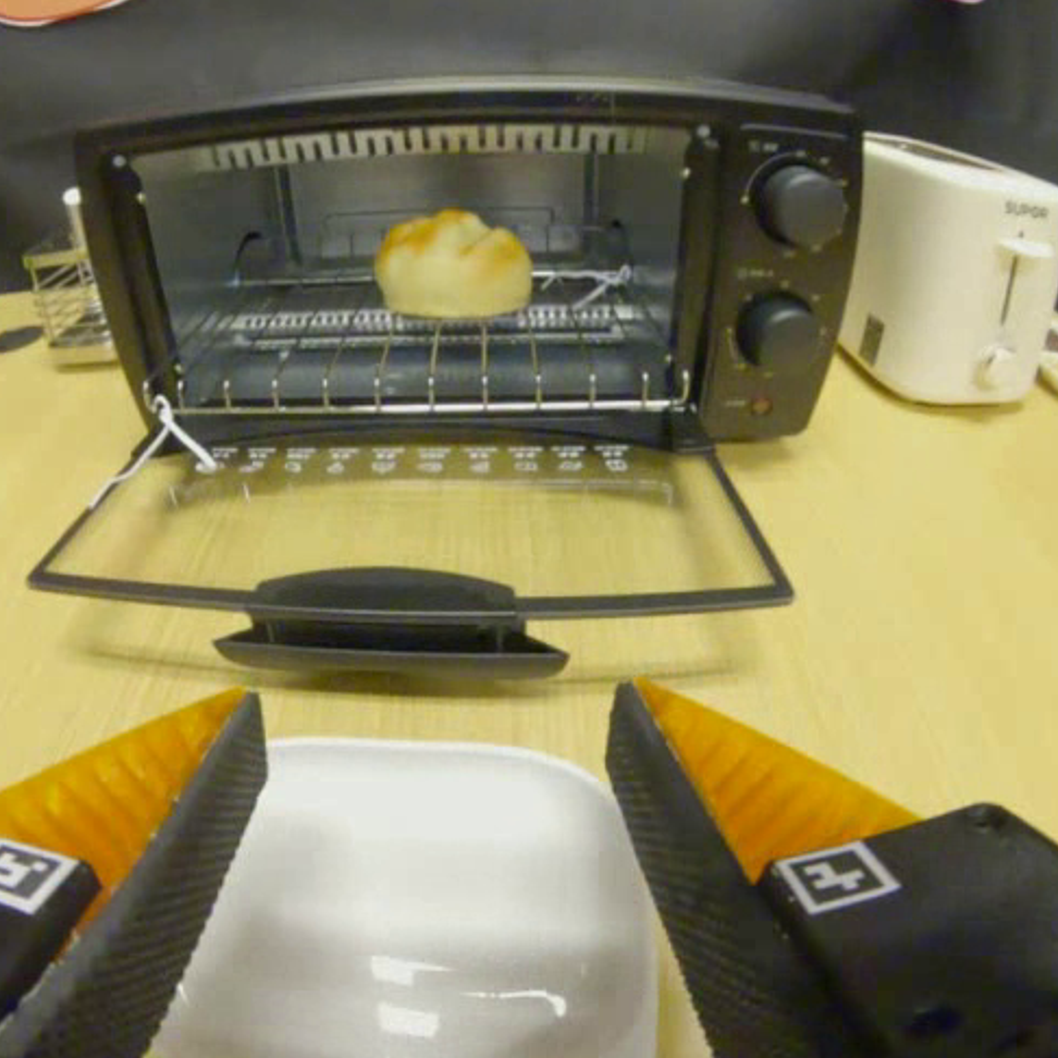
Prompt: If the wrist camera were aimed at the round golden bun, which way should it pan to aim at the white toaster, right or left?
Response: right

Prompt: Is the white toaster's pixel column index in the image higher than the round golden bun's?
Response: yes

